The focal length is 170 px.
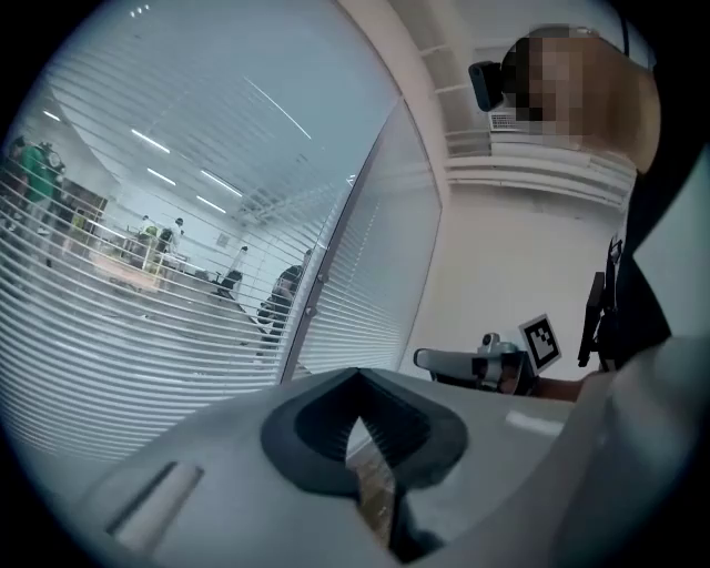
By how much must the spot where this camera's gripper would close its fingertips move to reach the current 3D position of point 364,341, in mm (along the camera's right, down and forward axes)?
(31, 232, 693)

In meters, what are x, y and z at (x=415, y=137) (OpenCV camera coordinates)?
(0.394, -0.983, 0.874)

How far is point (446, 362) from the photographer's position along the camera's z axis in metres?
0.171

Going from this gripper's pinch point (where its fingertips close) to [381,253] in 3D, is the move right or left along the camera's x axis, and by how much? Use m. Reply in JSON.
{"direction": "right", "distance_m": 0.107}

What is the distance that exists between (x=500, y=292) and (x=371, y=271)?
4.143 feet

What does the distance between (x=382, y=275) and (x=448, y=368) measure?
66.4 cm

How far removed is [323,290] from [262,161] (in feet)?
1.294

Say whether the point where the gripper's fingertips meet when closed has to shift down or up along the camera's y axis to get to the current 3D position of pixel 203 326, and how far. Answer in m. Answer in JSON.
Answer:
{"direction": "down", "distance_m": 0.039}

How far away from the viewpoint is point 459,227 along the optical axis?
1.526 metres

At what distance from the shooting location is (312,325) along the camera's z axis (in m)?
0.519

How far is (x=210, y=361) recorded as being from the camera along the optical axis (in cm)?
29.2

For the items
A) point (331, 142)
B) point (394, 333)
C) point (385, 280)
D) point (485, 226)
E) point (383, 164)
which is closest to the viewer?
point (331, 142)

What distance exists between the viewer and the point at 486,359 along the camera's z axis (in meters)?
0.158

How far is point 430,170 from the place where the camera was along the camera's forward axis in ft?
3.705

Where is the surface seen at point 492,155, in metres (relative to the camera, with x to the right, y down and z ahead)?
(1.414, -1.337, 1.202)

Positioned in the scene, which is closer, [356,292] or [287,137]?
[287,137]

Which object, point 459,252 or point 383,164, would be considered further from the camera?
point 459,252

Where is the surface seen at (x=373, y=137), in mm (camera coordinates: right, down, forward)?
(71, -623, 575)

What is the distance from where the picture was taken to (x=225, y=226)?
0.953 ft

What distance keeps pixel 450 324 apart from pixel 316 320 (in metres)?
1.202

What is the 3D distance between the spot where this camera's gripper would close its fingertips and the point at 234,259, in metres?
0.362

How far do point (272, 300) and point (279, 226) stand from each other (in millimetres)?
188

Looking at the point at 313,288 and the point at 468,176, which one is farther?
the point at 468,176

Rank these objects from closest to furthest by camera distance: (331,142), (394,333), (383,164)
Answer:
1. (331,142)
2. (383,164)
3. (394,333)

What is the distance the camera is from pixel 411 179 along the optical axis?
895mm

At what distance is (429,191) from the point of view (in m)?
1.170

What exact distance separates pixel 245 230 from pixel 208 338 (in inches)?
10.14
